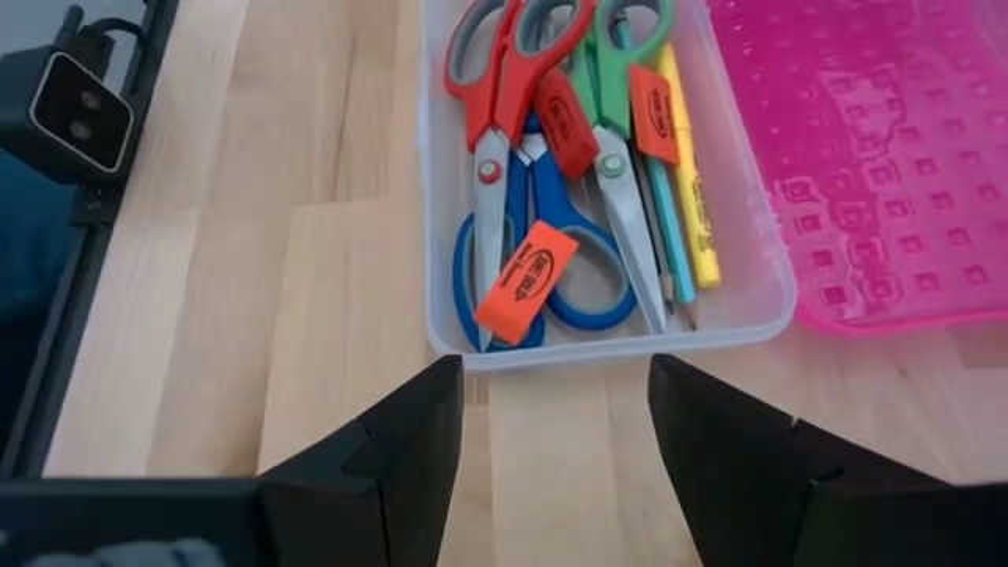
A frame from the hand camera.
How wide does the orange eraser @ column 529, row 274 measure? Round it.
approx. 2 centimetres

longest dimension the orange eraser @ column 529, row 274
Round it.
approx. 5 centimetres

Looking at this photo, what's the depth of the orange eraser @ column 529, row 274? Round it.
approx. 20 centimetres

